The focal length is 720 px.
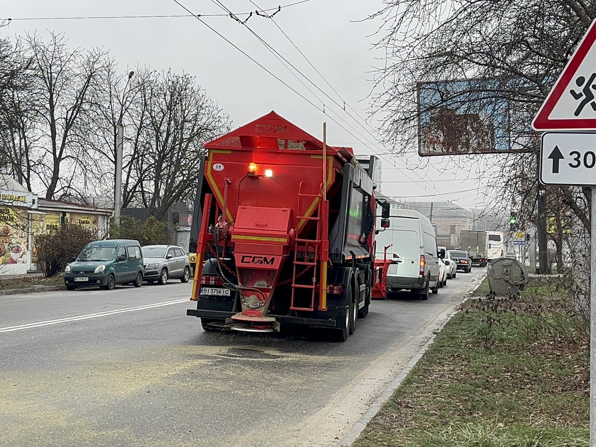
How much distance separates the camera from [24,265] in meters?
31.0

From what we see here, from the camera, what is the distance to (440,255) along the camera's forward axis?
25.7 meters

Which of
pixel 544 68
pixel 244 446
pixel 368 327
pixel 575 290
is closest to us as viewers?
pixel 244 446

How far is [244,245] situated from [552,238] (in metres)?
4.50

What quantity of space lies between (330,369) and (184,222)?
38.5 m

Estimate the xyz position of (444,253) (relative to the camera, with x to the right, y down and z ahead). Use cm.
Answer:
(523, 107, 2590)

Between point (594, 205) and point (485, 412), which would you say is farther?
point (485, 412)

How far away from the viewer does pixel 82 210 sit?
36.7 meters

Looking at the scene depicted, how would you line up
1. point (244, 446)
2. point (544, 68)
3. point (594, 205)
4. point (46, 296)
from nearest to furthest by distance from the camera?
point (594, 205)
point (244, 446)
point (544, 68)
point (46, 296)

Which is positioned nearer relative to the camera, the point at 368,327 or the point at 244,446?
the point at 244,446

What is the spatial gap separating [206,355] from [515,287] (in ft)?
33.9

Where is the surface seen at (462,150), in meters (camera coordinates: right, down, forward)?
(2.04, -0.90, 9.00)

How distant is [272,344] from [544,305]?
6.31 meters

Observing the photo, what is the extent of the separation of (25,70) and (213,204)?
13279mm

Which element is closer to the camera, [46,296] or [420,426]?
[420,426]

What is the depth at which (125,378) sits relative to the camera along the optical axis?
825 cm

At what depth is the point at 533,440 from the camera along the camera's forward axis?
5.47 m

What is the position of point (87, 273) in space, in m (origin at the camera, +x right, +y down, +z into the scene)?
(-7.27, 1.73, 24.98)

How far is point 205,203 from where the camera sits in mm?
11404

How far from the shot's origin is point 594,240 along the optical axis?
420 cm

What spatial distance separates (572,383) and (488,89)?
3.33m

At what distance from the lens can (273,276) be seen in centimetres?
1099

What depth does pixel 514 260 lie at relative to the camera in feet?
63.6
